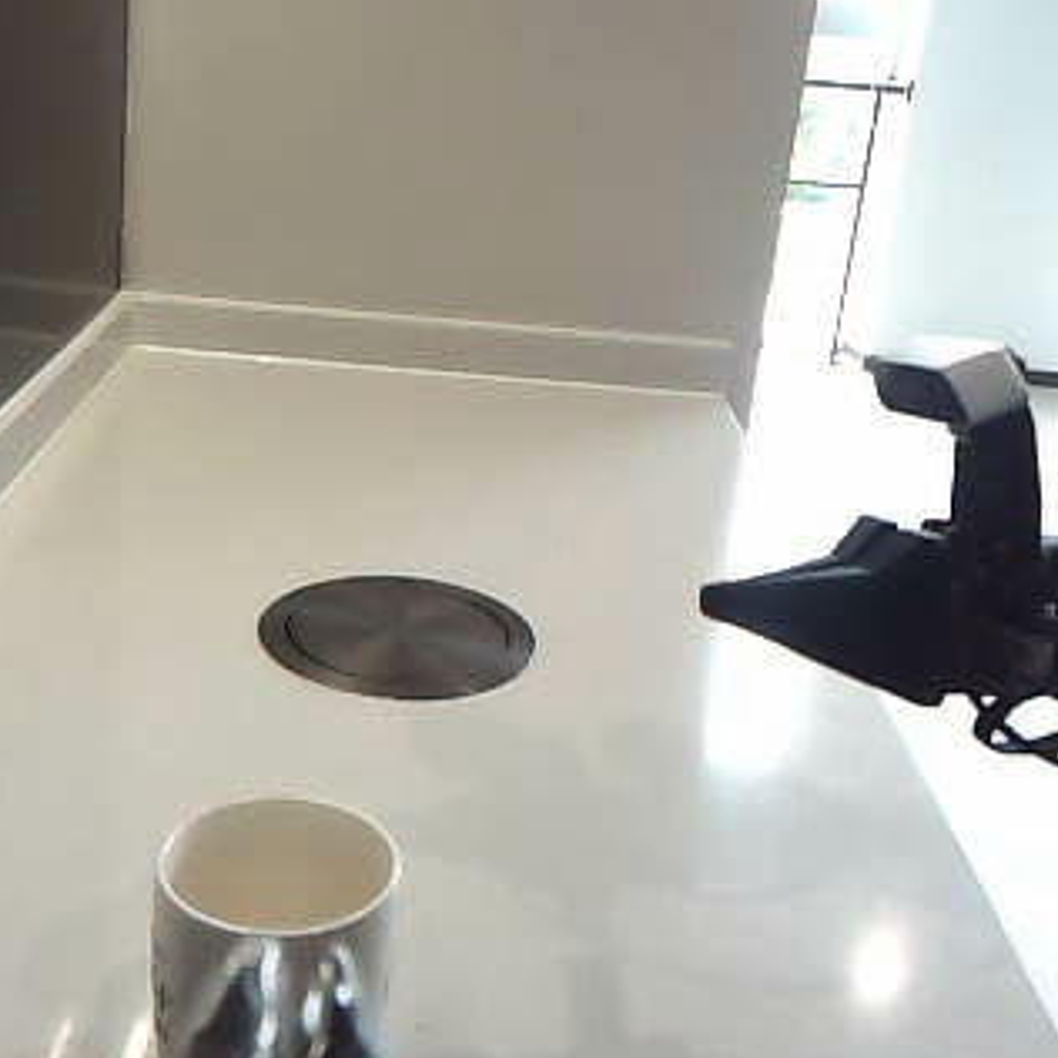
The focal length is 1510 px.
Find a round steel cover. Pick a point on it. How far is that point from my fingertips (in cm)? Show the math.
Where the fingertips would meet: pixel (295, 1015), depth: about 9.5 cm
Round steel cover: pixel (396, 631), depth: about 90.3 cm
Forward = object depth - fingertip depth = 90.3 - 9.5 = 80.8 cm
Right of the fingertips: about -1.9 cm
Down from the fingertips: about 9.6 cm
Distance = sqrt(forward^2 + right^2 + down^2) = sqrt(80.8^2 + (-1.9)^2 + 9.6^2) = 81.4 cm
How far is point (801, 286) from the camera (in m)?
3.960
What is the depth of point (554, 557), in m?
1.028
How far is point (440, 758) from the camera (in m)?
0.773
